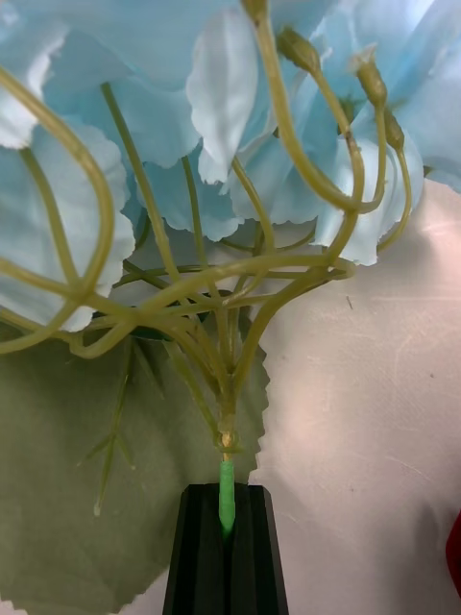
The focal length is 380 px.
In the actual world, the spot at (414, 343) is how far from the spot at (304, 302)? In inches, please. Roughly 1.4 inches.
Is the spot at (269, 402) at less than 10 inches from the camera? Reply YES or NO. YES.
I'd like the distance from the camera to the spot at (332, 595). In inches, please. Roughly 4.1 inches.
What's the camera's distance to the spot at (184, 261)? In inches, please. Roughly 4.8 inches.
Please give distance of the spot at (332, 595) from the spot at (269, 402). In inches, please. Roughly 2.2 inches.
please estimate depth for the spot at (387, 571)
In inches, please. Roughly 4.2 inches.
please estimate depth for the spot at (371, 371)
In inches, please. Roughly 4.4 inches.
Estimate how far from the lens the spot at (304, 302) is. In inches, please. Roughly 4.5 inches.
